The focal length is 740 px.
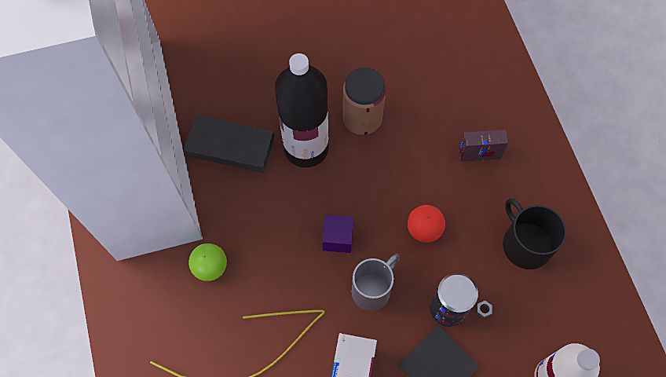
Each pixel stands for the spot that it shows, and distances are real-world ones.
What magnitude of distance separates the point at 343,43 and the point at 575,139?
1.05 meters

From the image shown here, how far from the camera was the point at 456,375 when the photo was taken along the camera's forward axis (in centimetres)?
127.6

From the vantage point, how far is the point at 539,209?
131.3 centimetres

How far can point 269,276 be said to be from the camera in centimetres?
135.1

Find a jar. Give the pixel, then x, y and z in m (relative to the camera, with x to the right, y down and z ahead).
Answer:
[364,100], at (0.056, -0.158, 1.336)

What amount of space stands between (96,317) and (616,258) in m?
0.95

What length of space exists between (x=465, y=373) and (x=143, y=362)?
22.06 inches

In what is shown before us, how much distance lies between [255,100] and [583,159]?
120.5cm

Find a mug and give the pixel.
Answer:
(533,234)

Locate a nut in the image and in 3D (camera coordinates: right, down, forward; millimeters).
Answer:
(481, 312), at (262, 220, 1309)

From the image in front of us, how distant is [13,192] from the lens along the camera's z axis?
222.5 centimetres

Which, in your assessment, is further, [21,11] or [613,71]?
[613,71]

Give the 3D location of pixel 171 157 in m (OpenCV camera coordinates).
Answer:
(-0.273, -0.052, 1.251)

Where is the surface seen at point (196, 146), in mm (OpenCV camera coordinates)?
(-262, -81, 1421)

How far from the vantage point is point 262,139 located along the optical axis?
4.678ft

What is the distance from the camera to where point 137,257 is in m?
1.37

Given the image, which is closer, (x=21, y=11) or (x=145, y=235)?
(x=21, y=11)

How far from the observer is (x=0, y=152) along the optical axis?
7.468 ft

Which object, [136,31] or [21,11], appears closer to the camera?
[21,11]

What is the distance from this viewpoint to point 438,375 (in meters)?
1.27
